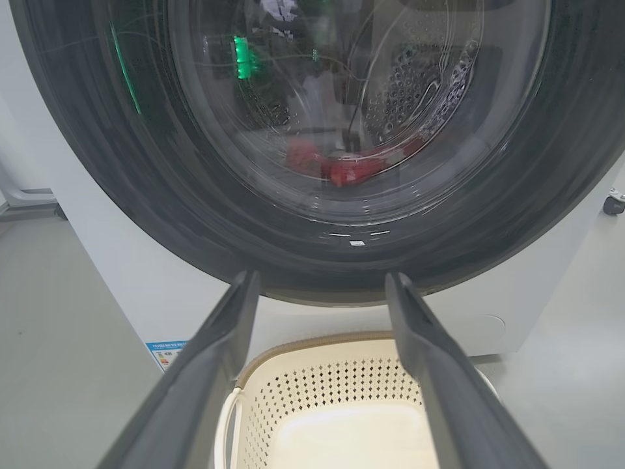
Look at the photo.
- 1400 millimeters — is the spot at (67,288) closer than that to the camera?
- Yes.
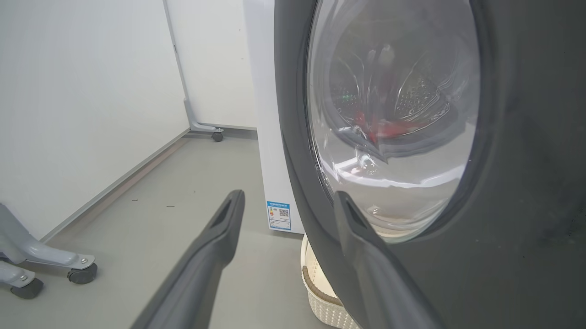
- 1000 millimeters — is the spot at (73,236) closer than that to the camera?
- Yes.
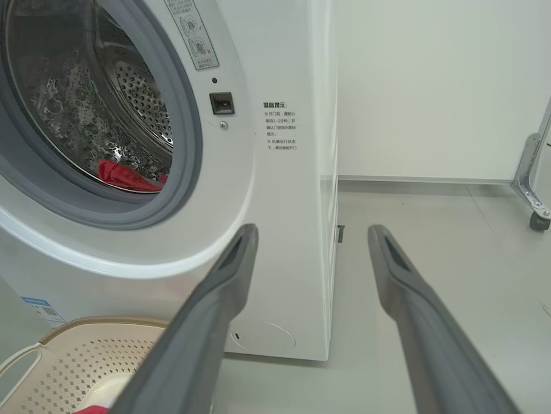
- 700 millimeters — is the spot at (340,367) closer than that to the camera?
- Yes.
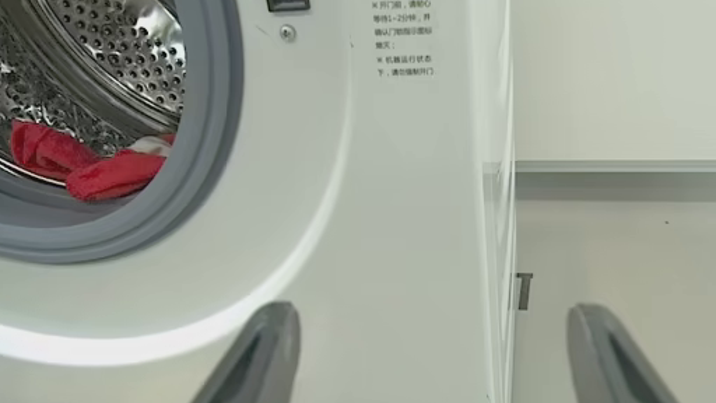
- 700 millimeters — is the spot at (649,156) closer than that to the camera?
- No.
